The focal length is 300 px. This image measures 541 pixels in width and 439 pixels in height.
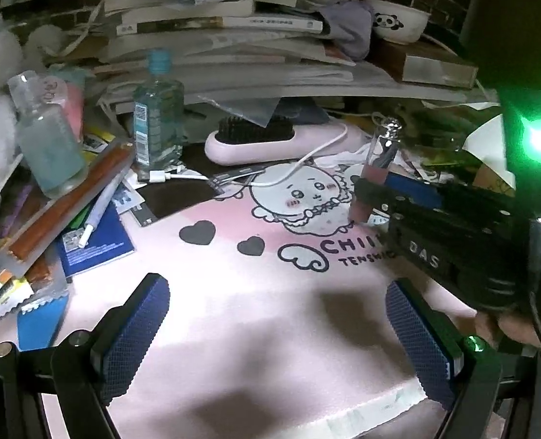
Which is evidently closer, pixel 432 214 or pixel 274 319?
pixel 432 214

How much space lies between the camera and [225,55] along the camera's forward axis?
29.4 cm

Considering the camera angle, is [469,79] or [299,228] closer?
[299,228]

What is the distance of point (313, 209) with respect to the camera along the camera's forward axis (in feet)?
0.899

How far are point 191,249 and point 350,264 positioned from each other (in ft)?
0.406

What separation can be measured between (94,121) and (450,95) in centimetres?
48.7

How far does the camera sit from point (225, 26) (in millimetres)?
298

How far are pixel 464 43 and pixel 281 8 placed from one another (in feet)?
2.241

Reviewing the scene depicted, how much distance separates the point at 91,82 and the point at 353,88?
1.014ft

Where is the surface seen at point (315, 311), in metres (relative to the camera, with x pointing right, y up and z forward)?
(0.031, -0.063, 0.196)

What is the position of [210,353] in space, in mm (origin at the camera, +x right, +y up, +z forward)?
(-35, -79, 162)

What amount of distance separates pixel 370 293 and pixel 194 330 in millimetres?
129

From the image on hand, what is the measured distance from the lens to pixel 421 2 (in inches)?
22.16

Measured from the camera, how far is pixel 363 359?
0.172 metres

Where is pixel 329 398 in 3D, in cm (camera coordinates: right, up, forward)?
(3.4, -10.6, 15.1)

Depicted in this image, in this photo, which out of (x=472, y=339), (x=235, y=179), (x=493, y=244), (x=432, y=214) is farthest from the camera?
(x=235, y=179)

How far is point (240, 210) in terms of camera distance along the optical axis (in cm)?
25.4

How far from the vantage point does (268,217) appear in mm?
255

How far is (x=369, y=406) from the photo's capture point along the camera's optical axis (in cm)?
14.9

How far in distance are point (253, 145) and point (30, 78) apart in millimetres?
217

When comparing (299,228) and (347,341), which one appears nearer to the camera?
(347,341)

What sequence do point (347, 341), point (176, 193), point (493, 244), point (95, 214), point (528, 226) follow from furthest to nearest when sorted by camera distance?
1. point (176, 193)
2. point (95, 214)
3. point (347, 341)
4. point (493, 244)
5. point (528, 226)

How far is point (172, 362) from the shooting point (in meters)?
0.152
